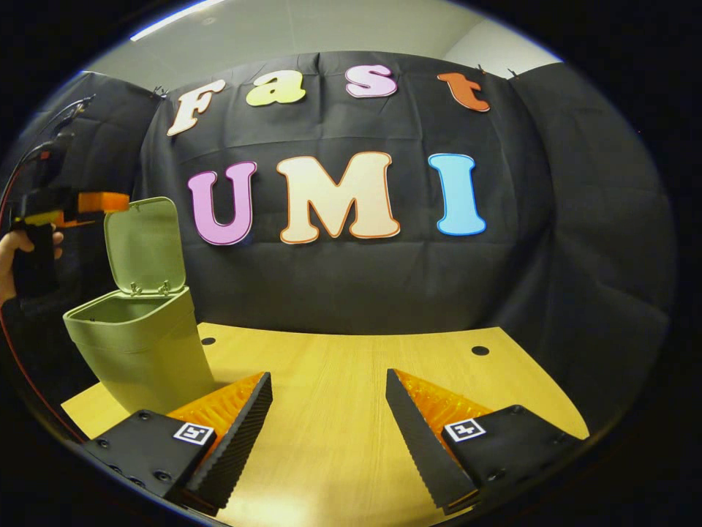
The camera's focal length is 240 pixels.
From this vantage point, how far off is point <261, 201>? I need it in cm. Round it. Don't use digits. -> sixty-seven centimetres
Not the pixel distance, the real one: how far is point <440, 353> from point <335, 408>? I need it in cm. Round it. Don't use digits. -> thirty-four centimetres
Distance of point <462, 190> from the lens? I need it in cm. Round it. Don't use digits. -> sixty-two centimetres
